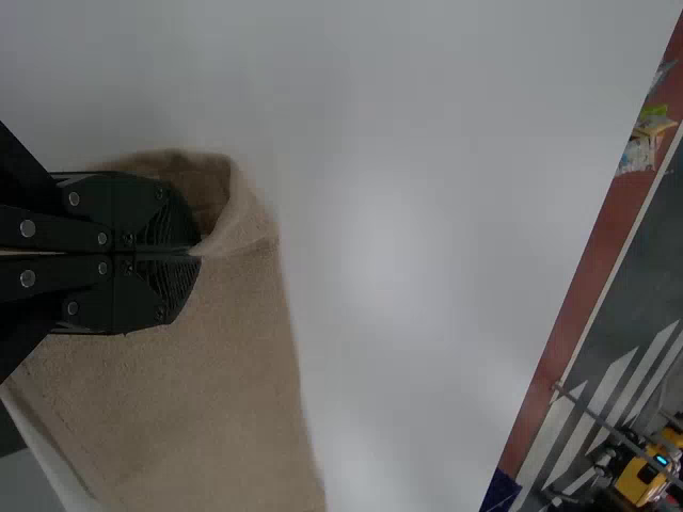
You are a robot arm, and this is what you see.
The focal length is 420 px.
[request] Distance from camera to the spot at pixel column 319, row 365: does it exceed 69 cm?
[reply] No.
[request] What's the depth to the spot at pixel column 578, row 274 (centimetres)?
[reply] 267.1 cm.
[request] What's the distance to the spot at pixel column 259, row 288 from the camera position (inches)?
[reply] 11.3 in.
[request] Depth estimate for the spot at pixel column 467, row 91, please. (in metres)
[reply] 0.307 m.
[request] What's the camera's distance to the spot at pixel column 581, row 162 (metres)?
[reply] 0.435 m.
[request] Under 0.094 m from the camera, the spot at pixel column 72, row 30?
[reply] No.
